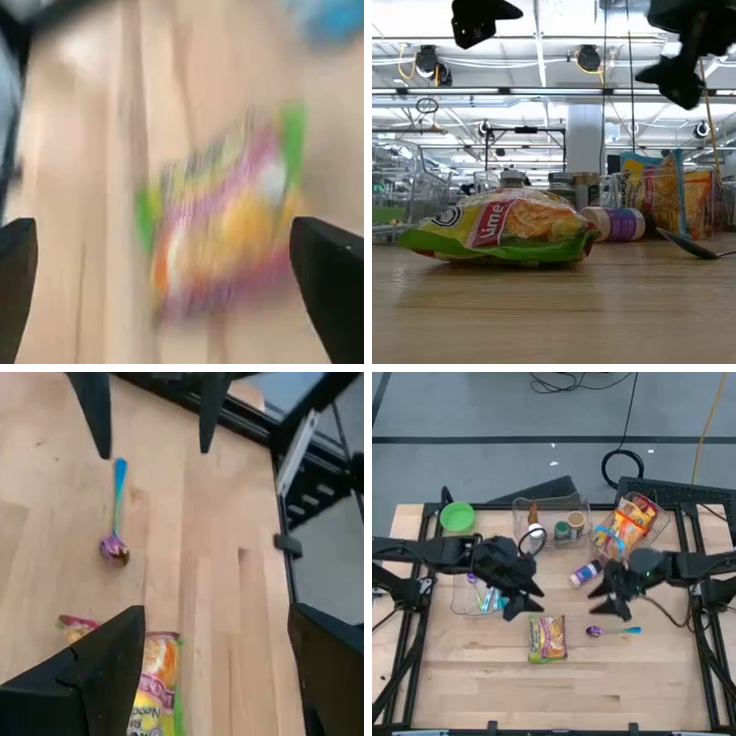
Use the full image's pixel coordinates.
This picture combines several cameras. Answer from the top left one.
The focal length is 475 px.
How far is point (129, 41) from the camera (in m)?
0.535
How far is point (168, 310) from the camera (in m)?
0.297
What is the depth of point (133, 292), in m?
0.351
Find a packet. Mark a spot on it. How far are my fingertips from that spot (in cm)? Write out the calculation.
Where the fingertips would meet: pixel (162, 236), depth ~ 10.9 cm
Packet: pixel (221, 218), depth ~ 28.3 cm
Ahead = object depth - fingertip depth = 28.3 - 10.9 = 17.4 cm
Right of the fingertips ~ 5.2 cm
Down from the fingertips ~ 1.9 cm
Distance = sqrt(ahead**2 + right**2 + down**2) = sqrt(17.4**2 + 5.2**2 + 1.9**2) = 18.3 cm
